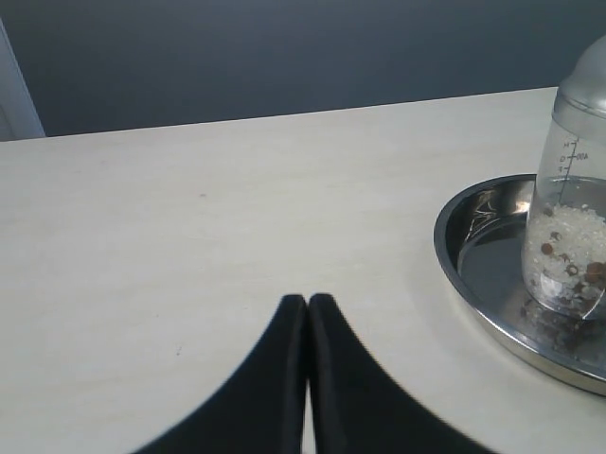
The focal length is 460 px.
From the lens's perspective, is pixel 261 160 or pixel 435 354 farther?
pixel 261 160

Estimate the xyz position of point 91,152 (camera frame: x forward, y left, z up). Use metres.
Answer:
(0.601, 0.269, 0.068)

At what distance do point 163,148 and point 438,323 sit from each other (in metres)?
0.41

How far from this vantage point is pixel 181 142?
620 mm

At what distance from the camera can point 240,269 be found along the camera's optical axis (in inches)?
15.93

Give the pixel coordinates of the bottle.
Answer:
(572, 228)

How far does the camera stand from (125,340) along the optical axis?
34.4 cm

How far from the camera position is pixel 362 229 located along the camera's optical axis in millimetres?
447

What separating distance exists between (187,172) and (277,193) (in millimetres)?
122

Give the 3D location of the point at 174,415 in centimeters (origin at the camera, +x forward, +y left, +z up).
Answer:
(29.2, 7.9, -13.0)

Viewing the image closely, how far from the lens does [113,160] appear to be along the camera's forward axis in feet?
1.91

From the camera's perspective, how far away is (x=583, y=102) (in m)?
0.28

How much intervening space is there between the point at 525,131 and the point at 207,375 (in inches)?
19.79

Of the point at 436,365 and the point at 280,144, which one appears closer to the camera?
the point at 436,365

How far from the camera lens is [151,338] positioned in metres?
0.34

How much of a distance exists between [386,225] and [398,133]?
0.21m

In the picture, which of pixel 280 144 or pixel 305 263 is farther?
pixel 280 144

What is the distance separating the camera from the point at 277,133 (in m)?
0.63
